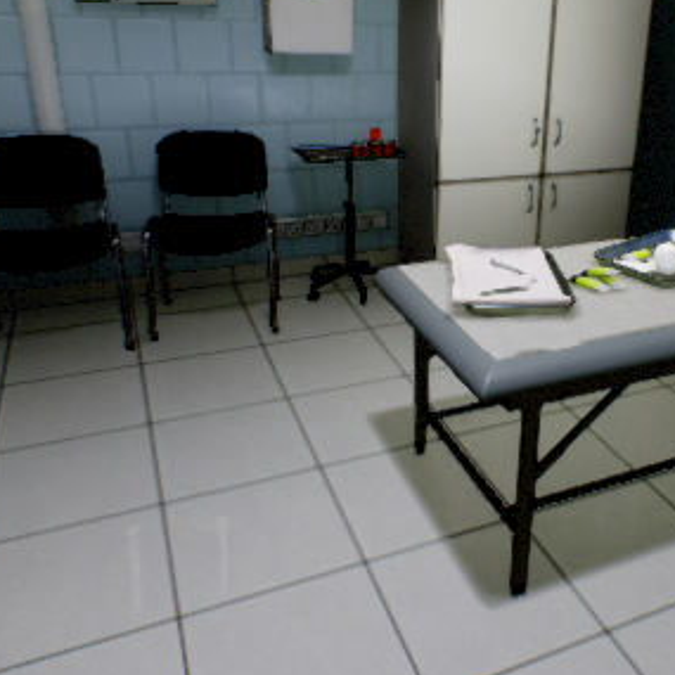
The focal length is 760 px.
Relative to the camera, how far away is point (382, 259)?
14.6ft

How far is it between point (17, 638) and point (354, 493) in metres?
0.95

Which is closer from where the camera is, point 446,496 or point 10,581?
point 10,581

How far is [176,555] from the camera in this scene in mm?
2397

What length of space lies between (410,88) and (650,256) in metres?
1.90

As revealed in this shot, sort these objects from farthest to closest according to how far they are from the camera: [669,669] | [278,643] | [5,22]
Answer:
[5,22] > [278,643] > [669,669]

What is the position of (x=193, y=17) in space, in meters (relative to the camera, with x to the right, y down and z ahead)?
(-0.65, -1.52, 3.68)

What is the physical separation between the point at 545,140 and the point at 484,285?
1.91m

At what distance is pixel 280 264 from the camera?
4293 millimetres

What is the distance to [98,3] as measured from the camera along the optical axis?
357 centimetres

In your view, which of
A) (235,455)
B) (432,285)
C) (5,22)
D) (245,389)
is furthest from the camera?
(5,22)

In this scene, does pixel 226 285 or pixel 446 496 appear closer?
pixel 446 496

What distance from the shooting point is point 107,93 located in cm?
374

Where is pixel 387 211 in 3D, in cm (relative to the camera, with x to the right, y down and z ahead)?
(31, -73, 430)

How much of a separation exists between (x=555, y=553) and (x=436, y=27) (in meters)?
2.41

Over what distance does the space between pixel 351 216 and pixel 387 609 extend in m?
2.28

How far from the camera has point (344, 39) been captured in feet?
12.1

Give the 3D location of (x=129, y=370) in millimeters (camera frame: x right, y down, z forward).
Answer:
(-819, 116, 3440)

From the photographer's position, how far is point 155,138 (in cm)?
388

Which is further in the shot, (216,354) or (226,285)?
(226,285)

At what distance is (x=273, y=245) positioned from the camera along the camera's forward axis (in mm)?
3584

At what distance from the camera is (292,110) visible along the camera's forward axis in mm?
3973

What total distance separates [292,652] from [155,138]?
2.65 metres
